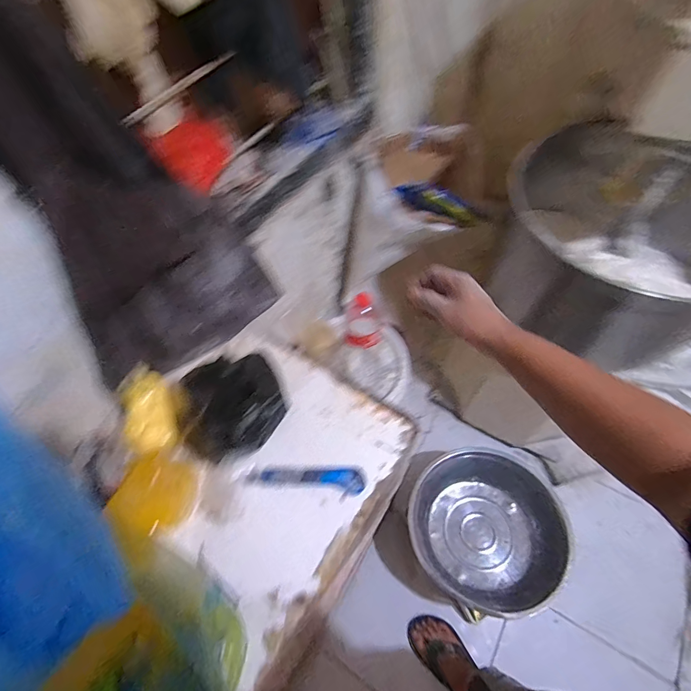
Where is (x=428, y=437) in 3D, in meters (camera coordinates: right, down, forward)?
(0.287, 0.316, 1.287)

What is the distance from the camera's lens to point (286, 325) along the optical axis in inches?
37.47

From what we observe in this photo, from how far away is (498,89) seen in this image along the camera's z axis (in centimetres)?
140.9

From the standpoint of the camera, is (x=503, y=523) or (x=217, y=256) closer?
(x=217, y=256)

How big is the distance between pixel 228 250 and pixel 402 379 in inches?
22.46

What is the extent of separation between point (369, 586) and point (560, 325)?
0.88 m

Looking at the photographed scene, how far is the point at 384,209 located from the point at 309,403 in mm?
530

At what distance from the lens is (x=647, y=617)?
98.7cm

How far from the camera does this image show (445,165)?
1.00 meters

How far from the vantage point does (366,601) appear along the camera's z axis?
1.06 metres

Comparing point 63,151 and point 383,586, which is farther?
point 383,586

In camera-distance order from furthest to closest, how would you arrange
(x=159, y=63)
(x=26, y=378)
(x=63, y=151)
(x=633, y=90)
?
(x=633, y=90), (x=159, y=63), (x=26, y=378), (x=63, y=151)

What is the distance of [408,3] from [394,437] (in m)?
0.90

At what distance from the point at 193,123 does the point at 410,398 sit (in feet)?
3.32

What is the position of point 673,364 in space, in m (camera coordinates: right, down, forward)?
(0.982, 0.056, 1.115)

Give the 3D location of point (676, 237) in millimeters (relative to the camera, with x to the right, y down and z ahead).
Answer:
(737, -241, 829)

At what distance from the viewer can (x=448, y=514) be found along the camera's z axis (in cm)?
106.2

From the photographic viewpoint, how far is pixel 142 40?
458 millimetres

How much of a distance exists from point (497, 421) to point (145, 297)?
1121 millimetres

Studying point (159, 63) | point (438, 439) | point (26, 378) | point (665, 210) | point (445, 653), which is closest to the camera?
point (26, 378)

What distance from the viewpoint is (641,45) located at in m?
0.56

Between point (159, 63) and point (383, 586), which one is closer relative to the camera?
point (159, 63)

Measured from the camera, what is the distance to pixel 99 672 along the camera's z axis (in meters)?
0.42
